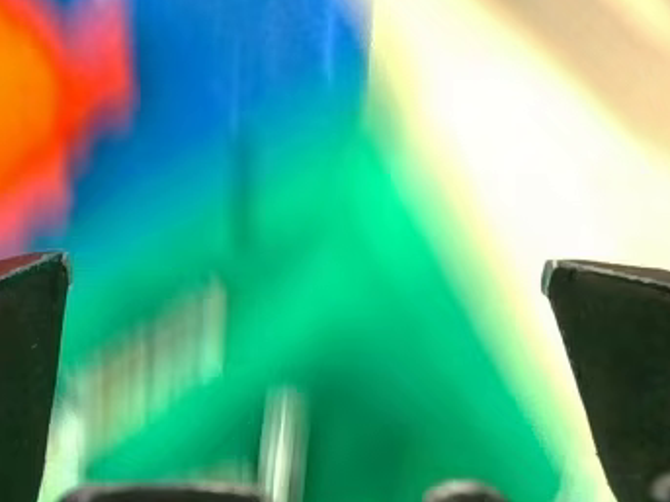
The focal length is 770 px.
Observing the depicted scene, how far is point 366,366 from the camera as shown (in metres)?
0.196

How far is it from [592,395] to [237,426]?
0.346 ft

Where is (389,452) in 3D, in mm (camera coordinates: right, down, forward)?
(13, 50, 193)

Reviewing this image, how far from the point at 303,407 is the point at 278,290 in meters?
0.029

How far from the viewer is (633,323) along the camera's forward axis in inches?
3.44

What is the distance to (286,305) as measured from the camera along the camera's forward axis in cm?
19.1

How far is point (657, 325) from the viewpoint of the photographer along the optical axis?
8.3 cm

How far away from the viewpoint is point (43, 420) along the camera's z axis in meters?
0.087

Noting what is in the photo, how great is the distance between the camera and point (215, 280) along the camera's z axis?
185 millimetres

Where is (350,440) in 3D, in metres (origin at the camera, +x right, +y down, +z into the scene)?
(0.004, 0.047, 0.191)

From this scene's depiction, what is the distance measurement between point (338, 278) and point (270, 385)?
1.28 inches

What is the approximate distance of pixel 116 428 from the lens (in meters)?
0.173

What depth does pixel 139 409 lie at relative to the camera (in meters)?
0.175

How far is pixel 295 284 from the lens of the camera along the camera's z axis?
0.193 meters

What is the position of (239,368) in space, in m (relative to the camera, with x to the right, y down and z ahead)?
(-0.023, 0.028, 0.185)
